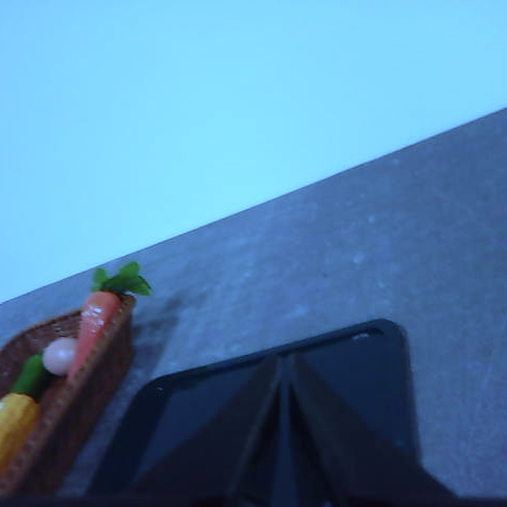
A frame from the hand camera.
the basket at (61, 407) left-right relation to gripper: left
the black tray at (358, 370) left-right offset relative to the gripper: right 0.06 meters
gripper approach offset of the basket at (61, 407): 0.23 meters
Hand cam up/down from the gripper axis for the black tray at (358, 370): down
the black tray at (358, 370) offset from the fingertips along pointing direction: 0.21 meters
